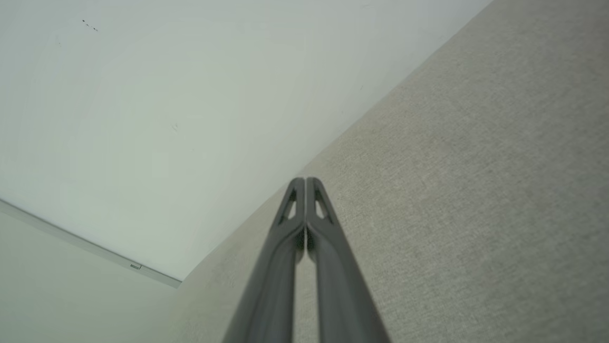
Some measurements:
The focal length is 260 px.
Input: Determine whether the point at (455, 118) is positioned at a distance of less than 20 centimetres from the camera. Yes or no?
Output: No.
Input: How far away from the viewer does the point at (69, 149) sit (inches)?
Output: 27.0 inches.
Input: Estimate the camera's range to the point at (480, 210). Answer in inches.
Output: 7.1 inches.
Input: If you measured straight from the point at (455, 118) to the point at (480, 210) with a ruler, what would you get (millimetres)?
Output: 107 millimetres.
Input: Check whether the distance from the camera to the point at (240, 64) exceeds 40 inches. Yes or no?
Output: No.
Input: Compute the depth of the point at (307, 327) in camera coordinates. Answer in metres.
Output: 0.239 metres.
